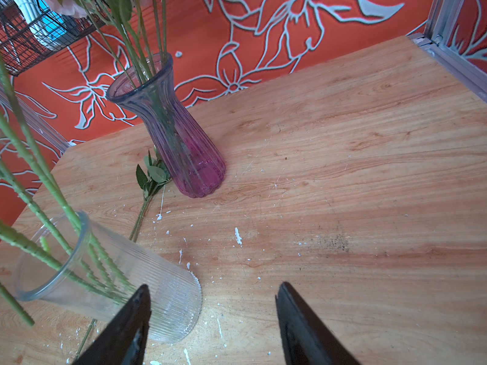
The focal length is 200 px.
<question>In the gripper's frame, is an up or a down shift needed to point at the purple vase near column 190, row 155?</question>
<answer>down</answer>
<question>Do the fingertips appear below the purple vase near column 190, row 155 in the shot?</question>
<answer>yes</answer>
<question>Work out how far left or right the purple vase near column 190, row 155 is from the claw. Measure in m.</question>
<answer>left by 0.037 meters</answer>
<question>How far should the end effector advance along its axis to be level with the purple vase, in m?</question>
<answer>about 0.255 meters</answer>
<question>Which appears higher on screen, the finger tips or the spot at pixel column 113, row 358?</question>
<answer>the finger tips</answer>
